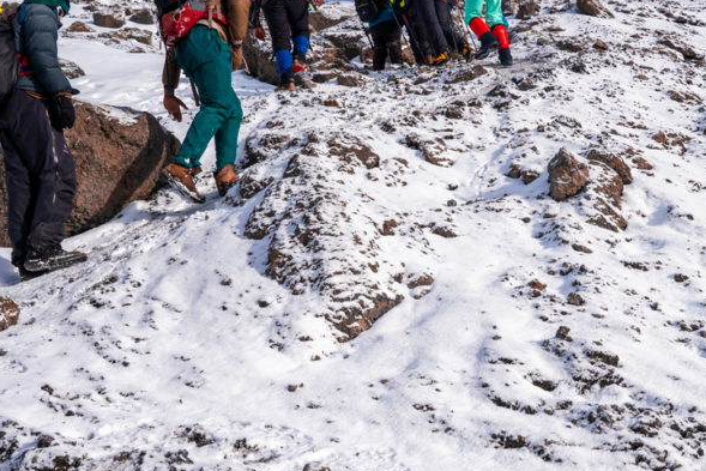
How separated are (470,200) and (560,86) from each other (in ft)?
10.5

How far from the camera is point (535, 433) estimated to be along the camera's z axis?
2.70 m

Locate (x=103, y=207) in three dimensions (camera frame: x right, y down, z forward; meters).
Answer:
(-2.19, -0.25, 5.90)

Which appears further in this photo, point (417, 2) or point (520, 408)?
point (417, 2)

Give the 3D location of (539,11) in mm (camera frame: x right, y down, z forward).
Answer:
(4247, -5089, 13610)

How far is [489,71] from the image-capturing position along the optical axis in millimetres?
8521

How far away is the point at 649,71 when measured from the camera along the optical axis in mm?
8592

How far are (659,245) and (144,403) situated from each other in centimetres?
355

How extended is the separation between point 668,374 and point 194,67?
458 cm

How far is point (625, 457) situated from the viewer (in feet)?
8.17

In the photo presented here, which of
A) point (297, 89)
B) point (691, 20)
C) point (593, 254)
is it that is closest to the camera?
point (593, 254)

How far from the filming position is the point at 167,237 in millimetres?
4789

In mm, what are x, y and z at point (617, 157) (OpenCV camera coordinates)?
(2354, -696, 5255)

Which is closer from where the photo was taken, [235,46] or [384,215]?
[384,215]

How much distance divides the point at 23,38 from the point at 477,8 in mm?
5887

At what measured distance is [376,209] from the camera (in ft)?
15.5

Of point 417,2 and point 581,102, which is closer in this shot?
point 581,102

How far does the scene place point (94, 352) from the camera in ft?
11.8

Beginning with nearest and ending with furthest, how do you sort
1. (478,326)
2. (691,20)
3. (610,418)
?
(610,418)
(478,326)
(691,20)

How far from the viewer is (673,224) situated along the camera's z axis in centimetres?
459

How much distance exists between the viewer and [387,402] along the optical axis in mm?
3015

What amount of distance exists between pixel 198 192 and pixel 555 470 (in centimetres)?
419

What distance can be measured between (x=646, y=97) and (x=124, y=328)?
22.0 feet
